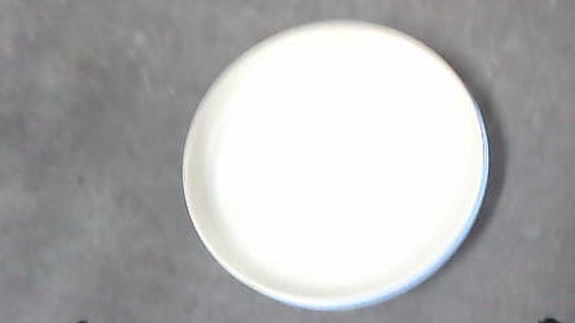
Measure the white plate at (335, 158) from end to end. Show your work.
True size ≈ 20.2 cm
Endpoints: (204, 244), (464, 88)
Size in the image = √((464 - 204)² + (244 - 88)²) = 303 px
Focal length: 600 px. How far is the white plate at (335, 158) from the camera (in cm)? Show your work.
Depth = focal length · true size / size in the image = 600 · 20.2 / 303 = 40.0 cm
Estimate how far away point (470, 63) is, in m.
0.43
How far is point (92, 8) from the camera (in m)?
0.55
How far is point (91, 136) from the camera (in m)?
0.50
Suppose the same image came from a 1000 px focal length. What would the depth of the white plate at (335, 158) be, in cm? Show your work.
Depth = focal length · true size / size in the image = 1000 · 20.2 / 303 = 66.7 cm
